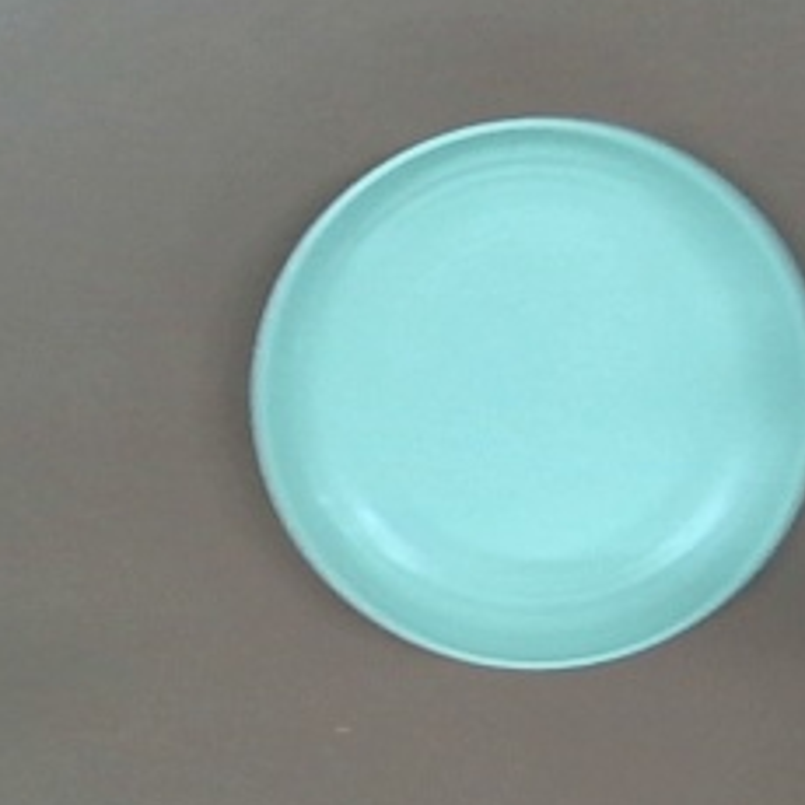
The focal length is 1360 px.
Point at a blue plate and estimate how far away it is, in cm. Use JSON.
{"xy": [544, 376], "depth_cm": 49.5}
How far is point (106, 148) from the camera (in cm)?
47.6
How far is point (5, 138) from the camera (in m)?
0.475
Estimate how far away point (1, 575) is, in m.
0.521
